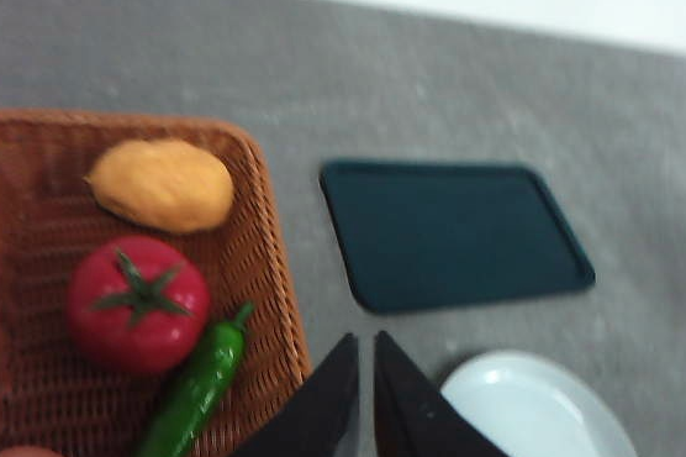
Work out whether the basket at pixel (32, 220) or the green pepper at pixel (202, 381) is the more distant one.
The basket.
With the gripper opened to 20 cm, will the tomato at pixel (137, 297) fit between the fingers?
Yep.
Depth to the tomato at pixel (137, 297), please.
12.3 in.
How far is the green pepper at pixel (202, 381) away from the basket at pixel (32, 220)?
6.8 in.
